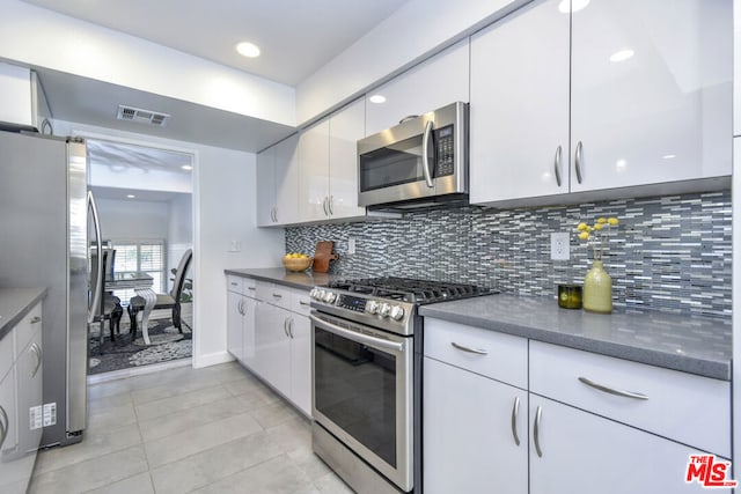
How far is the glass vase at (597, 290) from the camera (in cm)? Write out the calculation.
Opposite edges: (597, 260), (597, 313)
Actual span ≈ 19.4 cm
Apparent span = 313 - 260 = 53 px
Focal length ≈ 360 px
Depth = focal length · actual span / apparent span = 360 · 19.4 / 53 = 131.8 cm
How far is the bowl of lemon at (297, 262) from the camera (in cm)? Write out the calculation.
Opposite edges: (281, 262), (312, 262)
Actual span ≈ 27.3 cm
Apparent span = 312 - 281 = 31 px
Depth = focal length · actual span / apparent span = 360 · 27.3 / 31 = 317.0 cm
